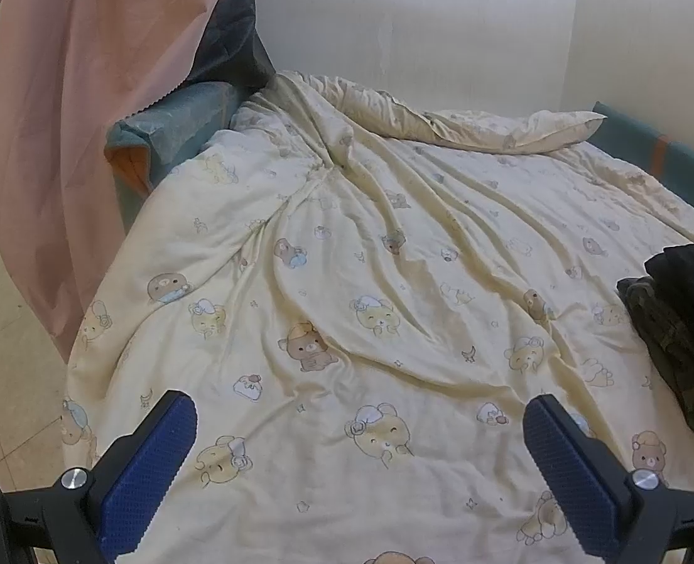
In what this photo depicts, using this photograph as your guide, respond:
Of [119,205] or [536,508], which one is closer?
[536,508]

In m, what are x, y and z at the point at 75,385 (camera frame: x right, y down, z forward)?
(-0.314, 0.118, 0.355)

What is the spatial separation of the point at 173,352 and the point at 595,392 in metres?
0.458

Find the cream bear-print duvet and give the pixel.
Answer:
(388, 272)

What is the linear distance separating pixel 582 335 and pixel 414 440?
274 mm

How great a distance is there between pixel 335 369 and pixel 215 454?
5.85 inches

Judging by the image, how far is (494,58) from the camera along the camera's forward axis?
146.3 cm

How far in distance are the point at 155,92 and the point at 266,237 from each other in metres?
0.280

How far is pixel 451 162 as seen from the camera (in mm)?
926

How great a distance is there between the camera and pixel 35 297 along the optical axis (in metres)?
0.625

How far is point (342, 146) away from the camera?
2.890 feet

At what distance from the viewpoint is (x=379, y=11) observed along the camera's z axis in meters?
1.316

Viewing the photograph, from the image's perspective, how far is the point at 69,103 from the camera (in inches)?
19.54

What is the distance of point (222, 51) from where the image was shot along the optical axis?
2.590 ft

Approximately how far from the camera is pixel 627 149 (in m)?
1.108

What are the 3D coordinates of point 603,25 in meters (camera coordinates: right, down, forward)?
(1.137, -1.160, 1.155)

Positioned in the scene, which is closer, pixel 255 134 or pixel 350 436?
pixel 350 436
